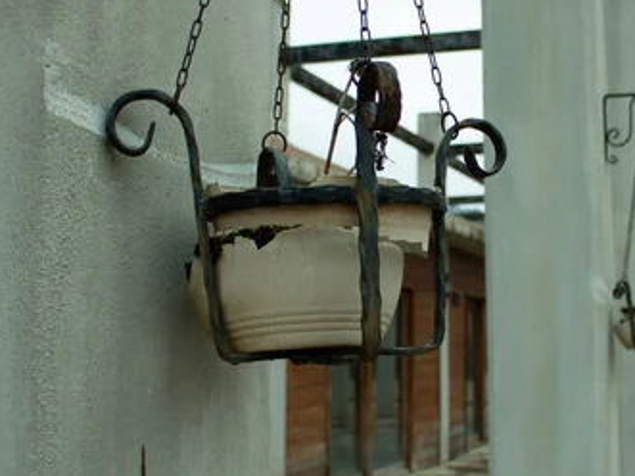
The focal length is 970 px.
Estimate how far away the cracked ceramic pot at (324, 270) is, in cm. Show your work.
Endpoints: (190, 260), (426, 250)
True size ≈ 31.2 cm
Apparent size = √((426 − 190)² + (260 − 250)²) = 236 px
Depth = focal length × true size ÷ apparent size = 970 × 31.2 ÷ 236 = 128.2 cm
